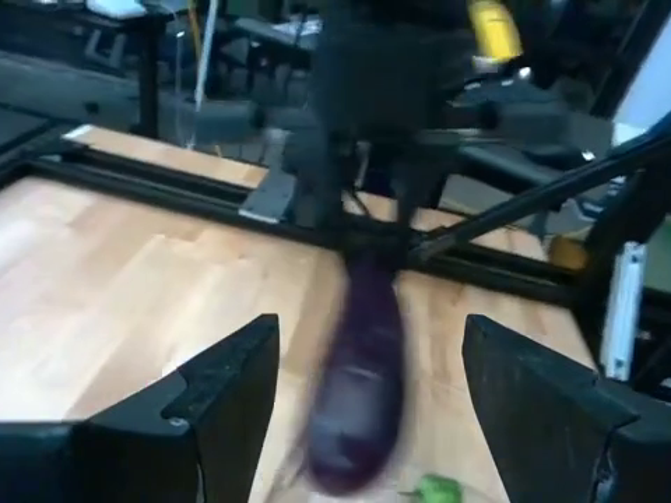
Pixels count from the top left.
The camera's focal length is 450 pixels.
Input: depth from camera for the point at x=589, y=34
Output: 311.1 centimetres
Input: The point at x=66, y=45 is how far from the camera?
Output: 294.8 centimetres
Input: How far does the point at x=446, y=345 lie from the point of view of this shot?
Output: 46.8 centimetres
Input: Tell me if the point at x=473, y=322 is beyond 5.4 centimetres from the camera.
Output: Yes
